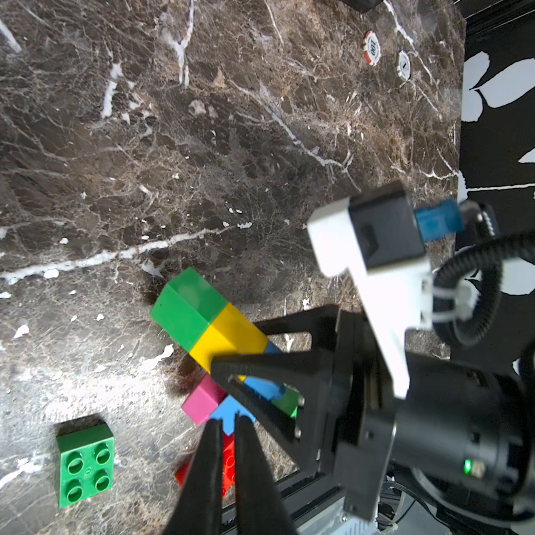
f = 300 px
Is there more horizontal room between the green end brick near <84, 446> and the left edge of the photo than between it and the right edge?
Answer: No
Printed on a clear overhead transparency and flipped over, which side of the yellow brick near <230, 337> would the green end brick near <84, 446> show up on, right or left?
Answer: Right
